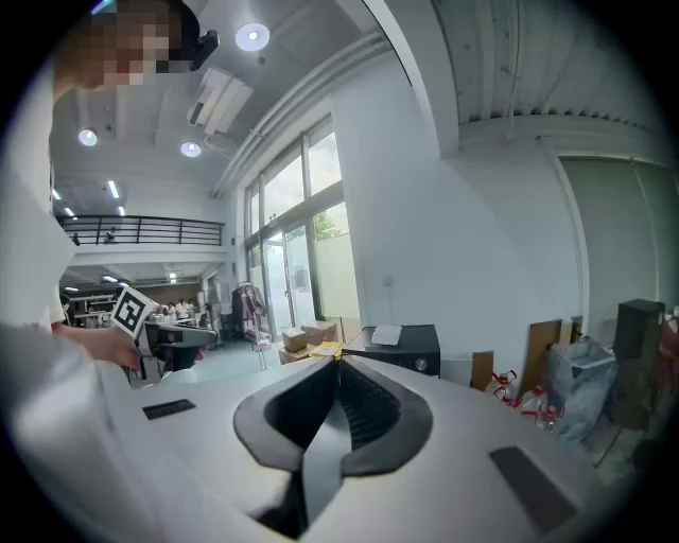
The camera is separated from the machine seen at <395, 349> by 0.8 metres.
A string stretched from the machine seen at <395, 349> to point <448, 163> would measure 1.7 metres.
The 3D distance between point <293, 128> and point <211, 208> comes to 3.5 metres.
Of the pair point <293, 128> and point <448, 163>, the one farther out is point <293, 128>.
From point <268, 247> to point <222, 255> it is 2.1 metres.
From the look of it, point <211, 208> is 4.0 metres from the camera.
The depth of point <268, 247> exceeds that of point <326, 298> by 1.0 metres.
The direct distance between point <213, 195> and point <326, 298> works out to 5.0 metres.
